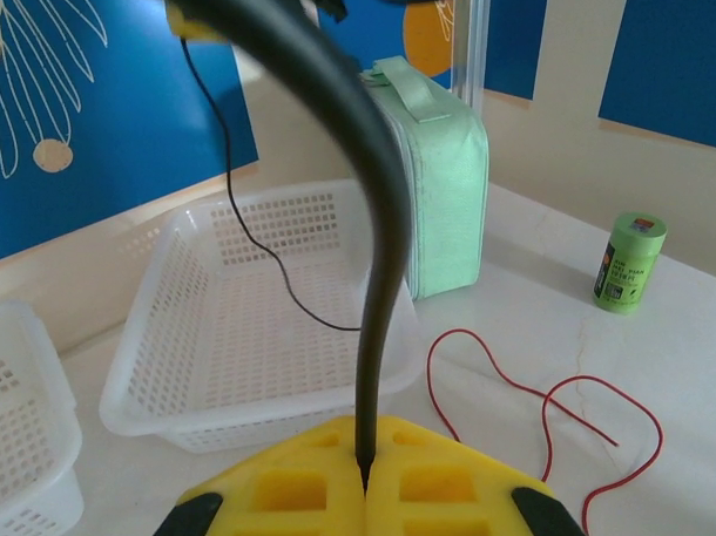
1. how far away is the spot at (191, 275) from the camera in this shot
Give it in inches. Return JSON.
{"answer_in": 23.0}
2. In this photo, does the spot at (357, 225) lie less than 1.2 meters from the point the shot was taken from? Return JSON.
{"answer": true}
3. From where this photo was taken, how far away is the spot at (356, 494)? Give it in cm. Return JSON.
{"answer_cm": 6.3}
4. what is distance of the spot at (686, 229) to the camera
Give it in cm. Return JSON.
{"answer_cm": 62.5}
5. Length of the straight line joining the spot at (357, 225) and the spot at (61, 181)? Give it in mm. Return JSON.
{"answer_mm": 343}
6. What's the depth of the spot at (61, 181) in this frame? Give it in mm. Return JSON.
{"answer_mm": 503}
